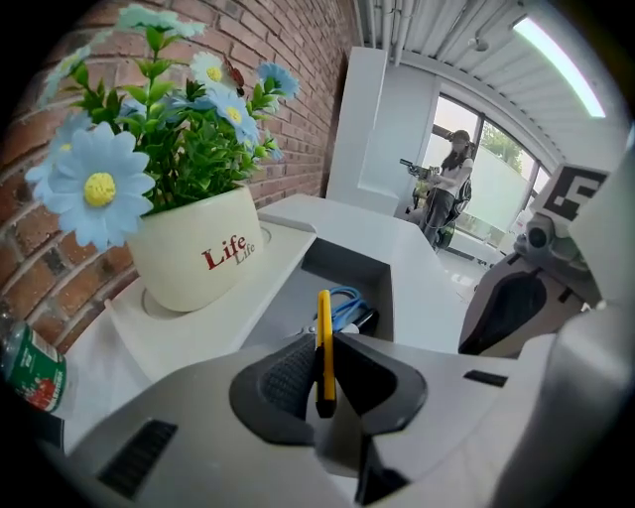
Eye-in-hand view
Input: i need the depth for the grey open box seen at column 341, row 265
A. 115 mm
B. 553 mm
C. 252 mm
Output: C. 252 mm
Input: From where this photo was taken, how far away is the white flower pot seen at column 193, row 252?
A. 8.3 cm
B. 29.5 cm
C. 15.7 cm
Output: A. 8.3 cm
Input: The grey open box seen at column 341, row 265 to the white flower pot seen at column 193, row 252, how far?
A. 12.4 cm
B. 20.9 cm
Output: B. 20.9 cm
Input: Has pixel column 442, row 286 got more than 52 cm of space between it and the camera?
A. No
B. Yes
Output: A. No
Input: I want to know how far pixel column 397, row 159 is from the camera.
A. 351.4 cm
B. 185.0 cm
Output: B. 185.0 cm
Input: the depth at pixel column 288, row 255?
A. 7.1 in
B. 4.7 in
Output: A. 7.1 in
